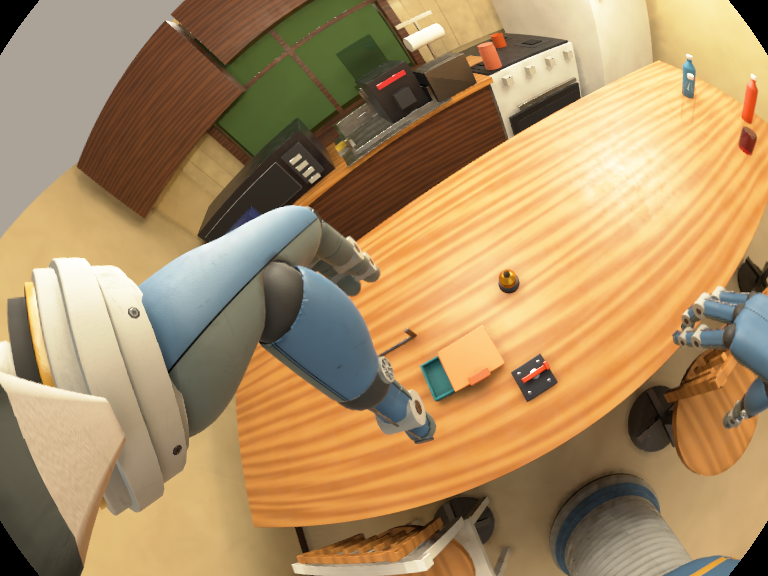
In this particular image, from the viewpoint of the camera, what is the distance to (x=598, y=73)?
1.10 meters

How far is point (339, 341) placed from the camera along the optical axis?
12.3 cm

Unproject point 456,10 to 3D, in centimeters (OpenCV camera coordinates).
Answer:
(63.6, -243.6, 141.2)

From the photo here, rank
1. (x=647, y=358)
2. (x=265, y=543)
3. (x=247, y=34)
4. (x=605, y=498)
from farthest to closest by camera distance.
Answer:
1. (x=265, y=543)
2. (x=247, y=34)
3. (x=605, y=498)
4. (x=647, y=358)

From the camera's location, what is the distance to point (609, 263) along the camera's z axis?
507mm

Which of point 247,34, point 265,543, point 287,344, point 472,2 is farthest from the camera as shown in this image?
point 472,2

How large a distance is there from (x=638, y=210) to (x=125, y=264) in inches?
114.93

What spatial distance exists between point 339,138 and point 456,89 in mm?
879

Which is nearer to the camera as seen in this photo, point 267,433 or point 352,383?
point 352,383

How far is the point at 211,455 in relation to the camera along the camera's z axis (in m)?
1.34

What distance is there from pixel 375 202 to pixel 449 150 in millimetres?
589

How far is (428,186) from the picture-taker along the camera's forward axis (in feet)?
5.57

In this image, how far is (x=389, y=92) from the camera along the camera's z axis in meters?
1.21

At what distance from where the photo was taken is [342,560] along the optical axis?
0.46 meters

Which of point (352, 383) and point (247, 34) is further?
point (247, 34)

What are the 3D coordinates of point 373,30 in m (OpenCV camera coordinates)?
(-0.080, -1.954, 1.392)

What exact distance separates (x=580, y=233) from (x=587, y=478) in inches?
50.01

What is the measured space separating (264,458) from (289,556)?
1411 mm

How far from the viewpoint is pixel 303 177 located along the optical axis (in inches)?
55.84

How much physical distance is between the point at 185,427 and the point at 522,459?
605 mm

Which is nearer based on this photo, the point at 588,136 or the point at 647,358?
the point at 647,358

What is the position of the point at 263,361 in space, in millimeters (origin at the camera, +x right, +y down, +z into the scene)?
(-497, 303, 1013)

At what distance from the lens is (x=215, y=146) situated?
70.50 inches
